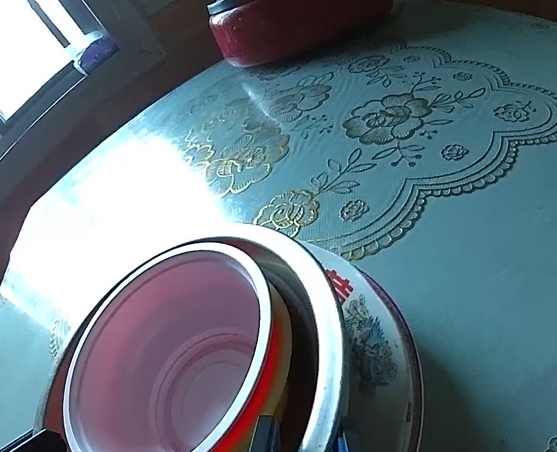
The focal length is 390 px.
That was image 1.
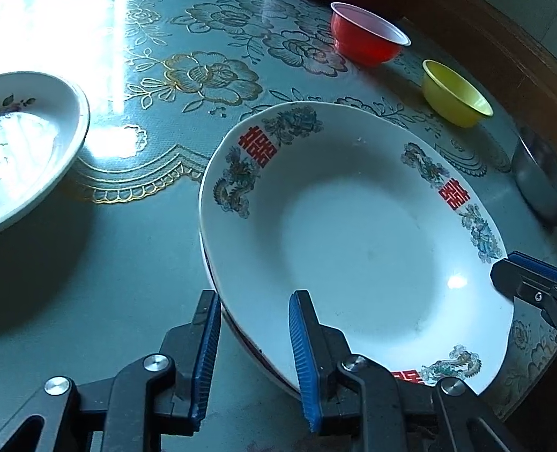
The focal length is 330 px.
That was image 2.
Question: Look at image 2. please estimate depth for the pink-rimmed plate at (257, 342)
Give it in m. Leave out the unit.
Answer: 0.114

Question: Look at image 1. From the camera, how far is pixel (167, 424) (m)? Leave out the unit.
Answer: 0.172

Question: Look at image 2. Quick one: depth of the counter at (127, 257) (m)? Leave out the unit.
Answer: 0.159

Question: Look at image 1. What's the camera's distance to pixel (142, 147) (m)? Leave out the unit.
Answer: 0.634

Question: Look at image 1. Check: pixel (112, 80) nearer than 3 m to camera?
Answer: Yes.

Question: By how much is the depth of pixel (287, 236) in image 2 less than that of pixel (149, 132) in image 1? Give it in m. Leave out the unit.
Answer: 0.501

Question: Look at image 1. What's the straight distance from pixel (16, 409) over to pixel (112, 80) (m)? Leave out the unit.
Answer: 1.272

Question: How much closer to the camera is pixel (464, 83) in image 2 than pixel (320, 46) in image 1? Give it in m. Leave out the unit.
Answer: 0.212

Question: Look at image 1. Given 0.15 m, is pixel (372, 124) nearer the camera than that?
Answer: No.

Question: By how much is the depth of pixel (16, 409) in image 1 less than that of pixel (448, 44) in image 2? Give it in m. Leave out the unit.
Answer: 0.893

